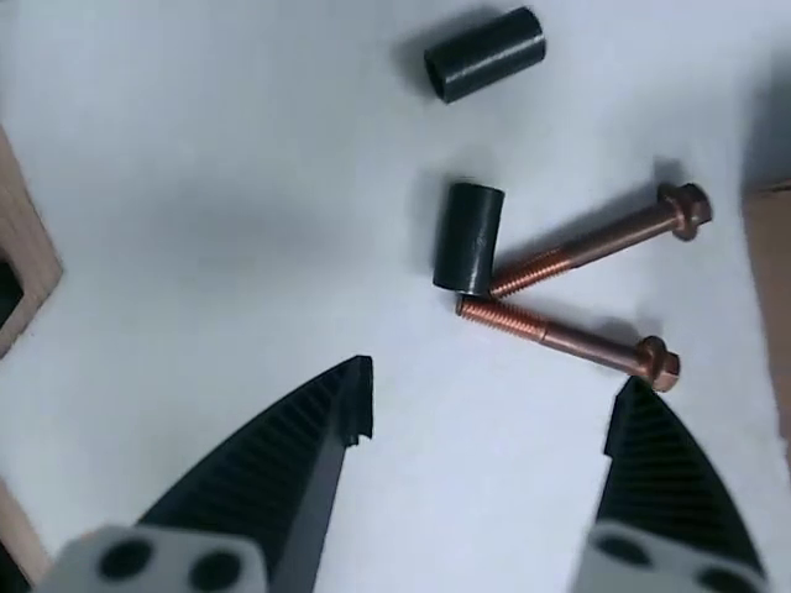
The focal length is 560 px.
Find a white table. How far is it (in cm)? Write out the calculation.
Location: (221, 185)
Opposite edges: (52, 296), (755, 296)
Apparent span = 755 - 52 = 703 px
Real span: about 23.3 cm
Depth = focal length * real span / apparent span = 560 * 23.3 / 703 = 18.6 cm
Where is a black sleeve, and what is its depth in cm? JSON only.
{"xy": [470, 234], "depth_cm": 17.0}
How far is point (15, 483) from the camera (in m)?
0.18
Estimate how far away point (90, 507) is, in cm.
18.6
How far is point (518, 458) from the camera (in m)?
0.20
